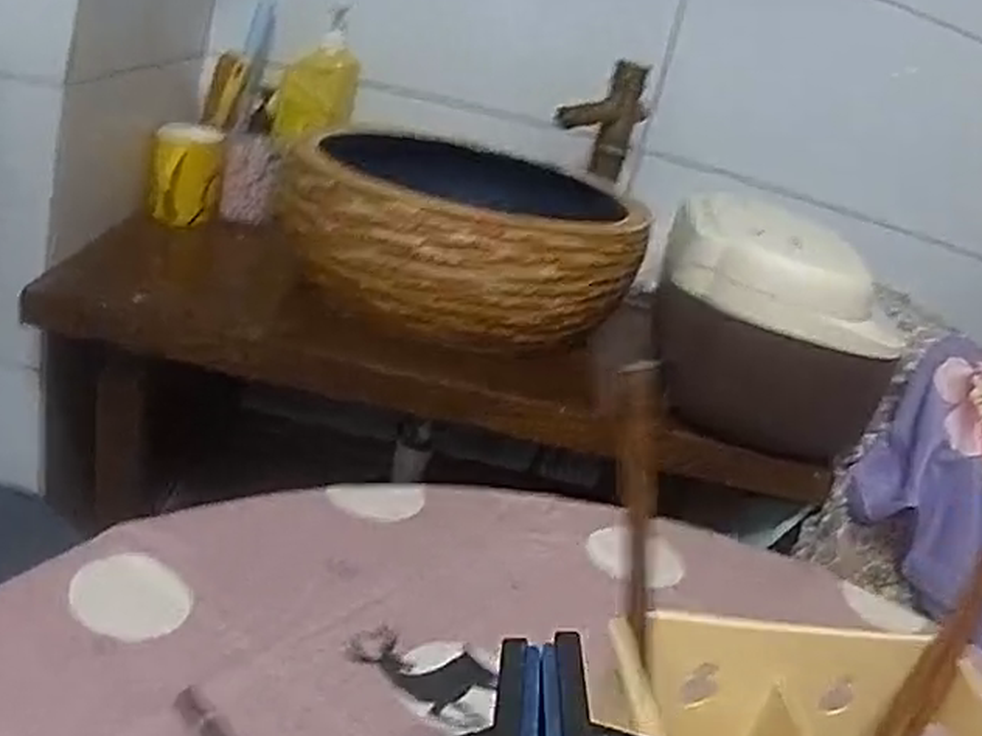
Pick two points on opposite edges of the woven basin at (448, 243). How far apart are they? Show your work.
True span ≈ 34.6 cm
Edges: (281, 197), (626, 289)
Apparent span = √((626 − 281)² + (289 − 197)²) = 357 px
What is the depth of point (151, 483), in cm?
93.1
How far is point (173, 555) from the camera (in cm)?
51.5
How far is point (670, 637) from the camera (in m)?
0.318
